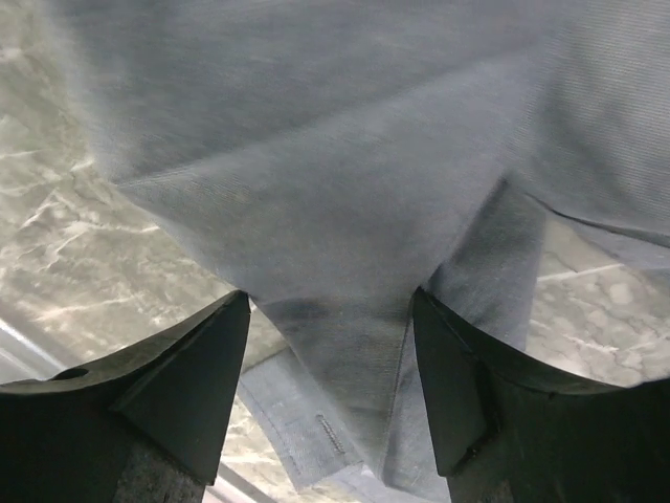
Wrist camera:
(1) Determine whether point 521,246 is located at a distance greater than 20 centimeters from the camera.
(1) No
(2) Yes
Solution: (1)
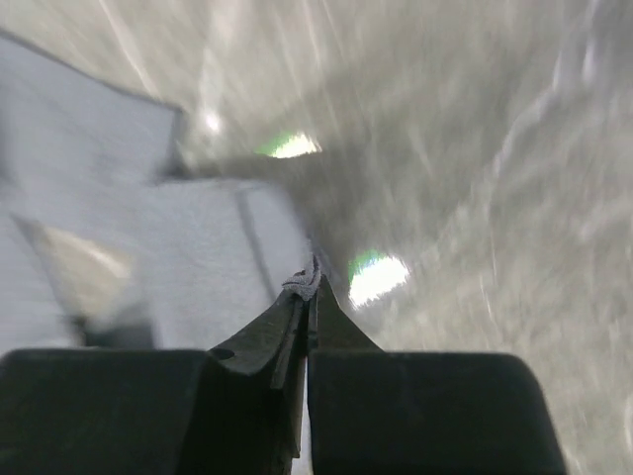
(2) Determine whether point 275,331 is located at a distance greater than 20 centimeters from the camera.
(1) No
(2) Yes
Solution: (1)
